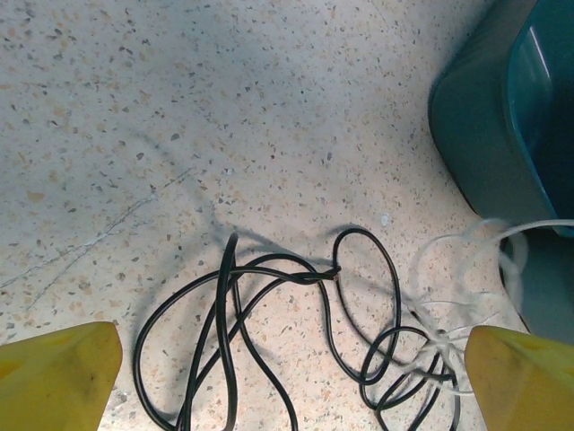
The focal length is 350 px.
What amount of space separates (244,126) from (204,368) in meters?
0.12

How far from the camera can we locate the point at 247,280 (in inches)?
7.22

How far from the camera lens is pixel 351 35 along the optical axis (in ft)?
0.76

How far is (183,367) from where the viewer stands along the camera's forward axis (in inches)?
6.45

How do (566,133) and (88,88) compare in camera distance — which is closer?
(88,88)

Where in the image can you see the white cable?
(517,231)

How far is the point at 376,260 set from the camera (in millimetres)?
238

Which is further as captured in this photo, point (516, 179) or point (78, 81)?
point (516, 179)

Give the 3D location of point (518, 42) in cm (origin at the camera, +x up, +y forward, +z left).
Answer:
(10.8, 21.7, -14.6)

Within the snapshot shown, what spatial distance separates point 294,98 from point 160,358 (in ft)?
0.51

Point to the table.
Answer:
(179, 108)

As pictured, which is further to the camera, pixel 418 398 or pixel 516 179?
pixel 418 398

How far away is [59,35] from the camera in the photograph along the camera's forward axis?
0.14 metres

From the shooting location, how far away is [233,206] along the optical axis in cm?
18.0

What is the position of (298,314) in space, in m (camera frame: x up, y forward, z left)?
(-0.057, 0.201, -0.006)

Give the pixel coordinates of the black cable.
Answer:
[269, 269]

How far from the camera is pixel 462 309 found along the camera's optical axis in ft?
0.96

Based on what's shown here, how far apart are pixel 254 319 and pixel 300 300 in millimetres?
31

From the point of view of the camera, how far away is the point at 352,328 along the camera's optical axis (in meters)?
0.22

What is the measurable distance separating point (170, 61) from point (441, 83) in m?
0.20
